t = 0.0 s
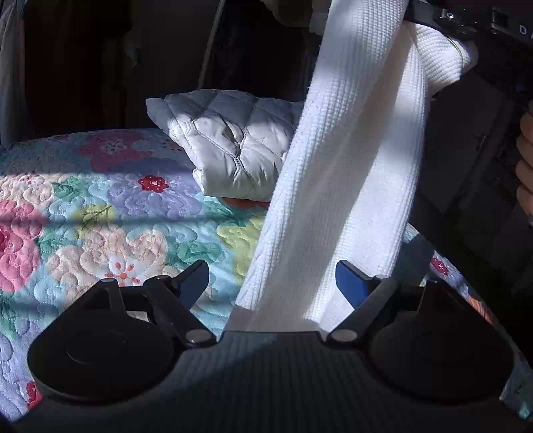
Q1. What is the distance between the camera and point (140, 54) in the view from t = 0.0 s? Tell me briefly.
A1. Depth: 57.4 centimetres.

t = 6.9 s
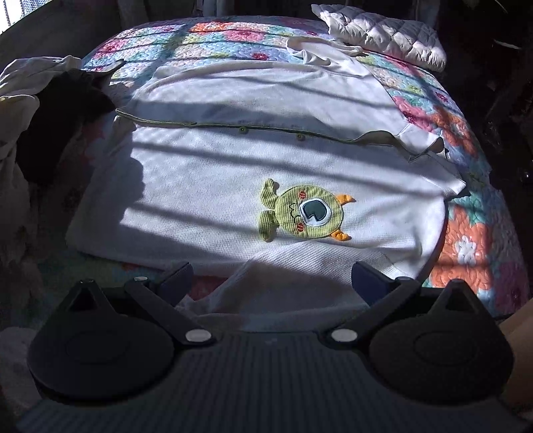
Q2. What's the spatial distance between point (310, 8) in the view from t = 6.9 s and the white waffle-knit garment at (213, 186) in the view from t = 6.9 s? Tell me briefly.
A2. Best guess: 128.6 centimetres.

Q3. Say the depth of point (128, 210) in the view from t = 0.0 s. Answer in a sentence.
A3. That's 29.0 centimetres.

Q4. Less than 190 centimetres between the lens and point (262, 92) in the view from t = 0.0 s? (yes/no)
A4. Yes.

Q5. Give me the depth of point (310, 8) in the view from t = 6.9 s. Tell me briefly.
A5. Close to 104.3 centimetres.

